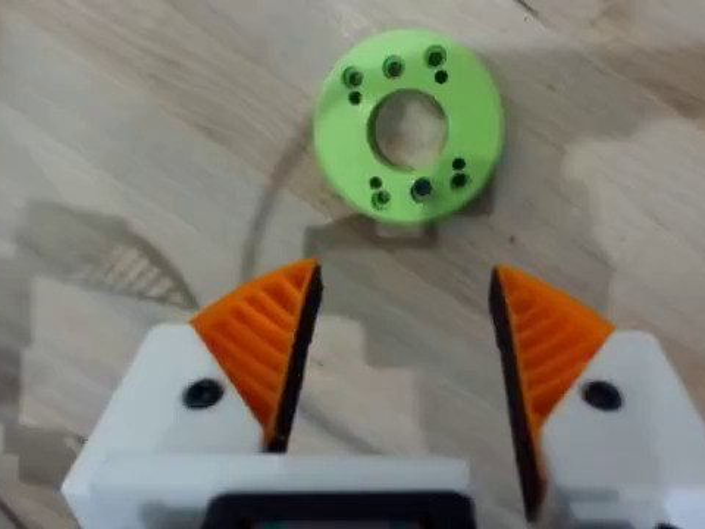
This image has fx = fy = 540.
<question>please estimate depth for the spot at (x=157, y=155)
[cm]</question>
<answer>I'd estimate 28.5 centimetres.</answer>
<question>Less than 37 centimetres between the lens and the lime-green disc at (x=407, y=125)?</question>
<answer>yes</answer>
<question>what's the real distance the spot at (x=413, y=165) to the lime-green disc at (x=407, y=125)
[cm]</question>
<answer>Around 1.9 centimetres.</answer>
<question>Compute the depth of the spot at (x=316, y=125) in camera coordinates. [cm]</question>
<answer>25.2 centimetres from the camera.</answer>
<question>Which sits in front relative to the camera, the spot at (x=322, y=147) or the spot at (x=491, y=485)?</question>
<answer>I'd say the spot at (x=322, y=147).</answer>
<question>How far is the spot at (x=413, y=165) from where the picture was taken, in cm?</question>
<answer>I'd estimate 26.5 centimetres.</answer>
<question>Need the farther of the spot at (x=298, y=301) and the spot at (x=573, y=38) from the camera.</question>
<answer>The farther one is the spot at (x=573, y=38).</answer>
